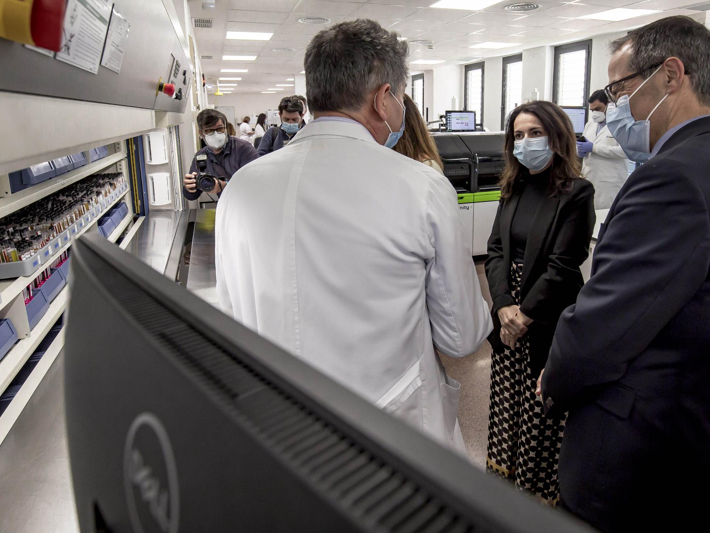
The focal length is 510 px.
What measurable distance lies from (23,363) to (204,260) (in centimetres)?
139

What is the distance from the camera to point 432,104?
15147 millimetres

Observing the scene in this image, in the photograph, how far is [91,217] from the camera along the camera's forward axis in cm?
255

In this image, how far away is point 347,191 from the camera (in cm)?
104

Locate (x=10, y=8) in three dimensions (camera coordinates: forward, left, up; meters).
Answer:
(0.75, 0.51, 0.38)

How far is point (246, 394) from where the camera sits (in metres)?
0.26

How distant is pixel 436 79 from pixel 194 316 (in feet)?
51.8

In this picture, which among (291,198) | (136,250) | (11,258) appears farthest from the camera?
(136,250)

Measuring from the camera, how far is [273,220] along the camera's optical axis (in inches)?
41.8

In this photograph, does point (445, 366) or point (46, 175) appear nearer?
point (46, 175)

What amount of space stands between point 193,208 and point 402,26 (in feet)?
18.0

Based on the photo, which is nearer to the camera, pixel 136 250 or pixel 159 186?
pixel 136 250

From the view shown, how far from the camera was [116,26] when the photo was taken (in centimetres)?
141

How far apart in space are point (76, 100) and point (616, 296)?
1.35 meters

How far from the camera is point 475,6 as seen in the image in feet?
23.4

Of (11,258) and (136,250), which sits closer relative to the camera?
(11,258)

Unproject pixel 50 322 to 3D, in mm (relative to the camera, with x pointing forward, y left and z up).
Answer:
(1879, 1123, -206)

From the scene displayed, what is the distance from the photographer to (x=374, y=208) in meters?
1.03

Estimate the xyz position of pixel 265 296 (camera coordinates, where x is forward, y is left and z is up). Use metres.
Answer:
(1.09, 0.19, -0.06)

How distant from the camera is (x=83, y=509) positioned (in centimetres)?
48

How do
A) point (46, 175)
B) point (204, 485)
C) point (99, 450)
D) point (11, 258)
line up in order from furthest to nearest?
point (46, 175), point (11, 258), point (99, 450), point (204, 485)

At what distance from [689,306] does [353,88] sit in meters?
0.83

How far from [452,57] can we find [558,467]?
12834mm
